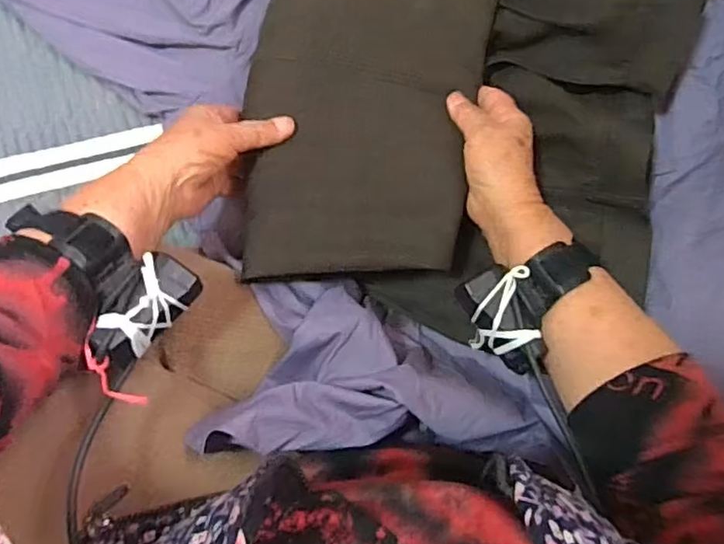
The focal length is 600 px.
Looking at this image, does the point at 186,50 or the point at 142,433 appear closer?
the point at 142,433

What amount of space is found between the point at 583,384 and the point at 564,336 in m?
0.033

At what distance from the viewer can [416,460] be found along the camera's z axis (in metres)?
0.406

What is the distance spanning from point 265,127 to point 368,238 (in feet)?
0.385

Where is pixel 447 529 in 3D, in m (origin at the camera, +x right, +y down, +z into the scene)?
(0.037, 0.111, 0.269)

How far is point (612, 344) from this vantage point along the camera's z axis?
0.388 m

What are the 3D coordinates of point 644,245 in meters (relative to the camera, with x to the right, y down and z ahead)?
(0.225, -0.022, 0.472)

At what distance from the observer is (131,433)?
1.307 feet

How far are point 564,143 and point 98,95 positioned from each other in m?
0.421

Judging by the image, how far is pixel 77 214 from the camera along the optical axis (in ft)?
1.224

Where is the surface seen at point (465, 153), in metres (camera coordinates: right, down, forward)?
(0.082, -0.094, 0.463)

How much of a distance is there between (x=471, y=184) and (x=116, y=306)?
27.1 centimetres

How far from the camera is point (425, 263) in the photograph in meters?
0.464

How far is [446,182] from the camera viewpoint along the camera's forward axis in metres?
0.476

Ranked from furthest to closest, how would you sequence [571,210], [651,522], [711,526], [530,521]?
[571,210] → [651,522] → [711,526] → [530,521]

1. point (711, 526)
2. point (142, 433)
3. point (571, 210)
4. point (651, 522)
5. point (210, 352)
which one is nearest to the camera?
point (711, 526)

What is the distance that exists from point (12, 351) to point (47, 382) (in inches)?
1.34

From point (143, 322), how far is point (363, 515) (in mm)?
179

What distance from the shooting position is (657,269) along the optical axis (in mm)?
475

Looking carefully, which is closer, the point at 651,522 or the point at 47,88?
the point at 651,522

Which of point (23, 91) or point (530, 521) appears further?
point (23, 91)

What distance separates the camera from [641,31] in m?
0.470

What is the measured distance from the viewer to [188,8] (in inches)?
21.18
